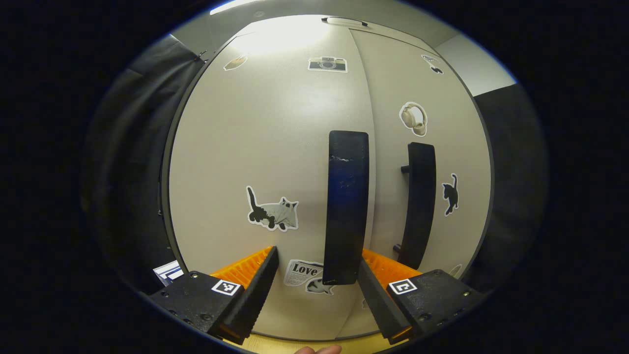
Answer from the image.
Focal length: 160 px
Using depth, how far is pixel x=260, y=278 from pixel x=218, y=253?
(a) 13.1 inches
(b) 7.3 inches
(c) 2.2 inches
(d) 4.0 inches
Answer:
d
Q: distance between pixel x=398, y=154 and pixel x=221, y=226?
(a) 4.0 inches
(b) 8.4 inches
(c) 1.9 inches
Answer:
b
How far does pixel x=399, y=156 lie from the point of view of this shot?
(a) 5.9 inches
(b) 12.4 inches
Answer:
a
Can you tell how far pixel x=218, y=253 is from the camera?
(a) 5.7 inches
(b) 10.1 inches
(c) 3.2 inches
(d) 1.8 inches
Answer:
a
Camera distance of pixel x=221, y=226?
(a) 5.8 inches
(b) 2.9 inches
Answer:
a
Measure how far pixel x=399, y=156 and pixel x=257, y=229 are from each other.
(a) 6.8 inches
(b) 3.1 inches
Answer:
a
